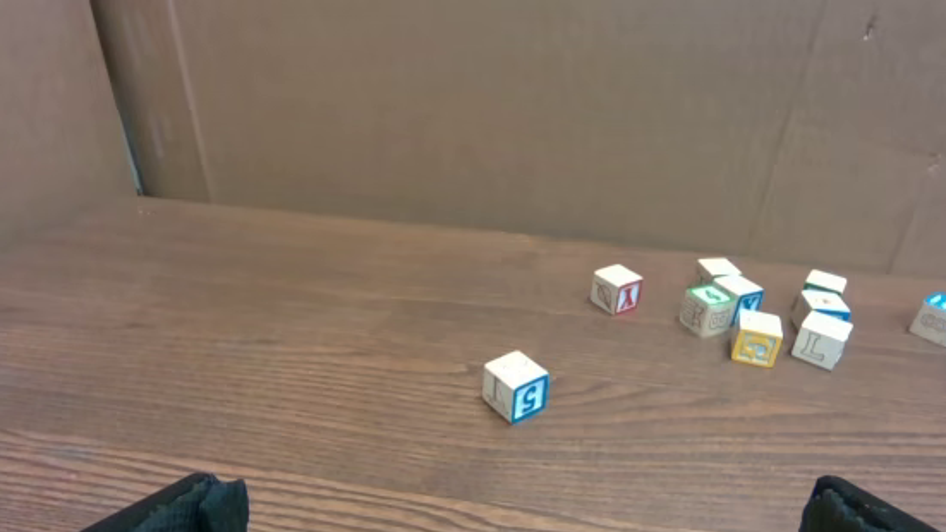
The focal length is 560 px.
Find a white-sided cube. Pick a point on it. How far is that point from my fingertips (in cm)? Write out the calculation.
Where the fingertips would meet: pixel (497, 507), depth ≈ 9.5 cm
White-sided cube: pixel (514, 378), depth ≈ 34.8 cm
Ahead = object depth - fingertip depth = 34.8 - 9.5 = 25.3 cm
Right of the fingertips ≈ 0.8 cm
Down from the fingertips ≈ 0.9 cm
Total distance = √(ahead² + right² + down²) = √(25.3² + 0.8² + 0.9²) = 25.3 cm
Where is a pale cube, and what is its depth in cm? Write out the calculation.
Pixel: (617, 284)
Edge pixels: (593, 289), (641, 289)
Apparent size = 641 - 593 = 48 px
Real size ≈ 4.0 cm
Distance = focal length × real size / apparent size = 560 × 4.0 / 48 = 46.7 cm
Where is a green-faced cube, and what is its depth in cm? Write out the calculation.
Pixel: (709, 306)
Edge pixels: (699, 336), (715, 287)
Apparent size = √((715 - 699)² + (336 - 287)²) = 52 px
Real size ≈ 4.2 cm
Distance = focal length × real size / apparent size = 560 × 4.2 / 52 = 45.2 cm
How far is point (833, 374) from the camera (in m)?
0.419
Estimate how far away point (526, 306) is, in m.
0.485
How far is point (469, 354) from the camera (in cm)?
42.0
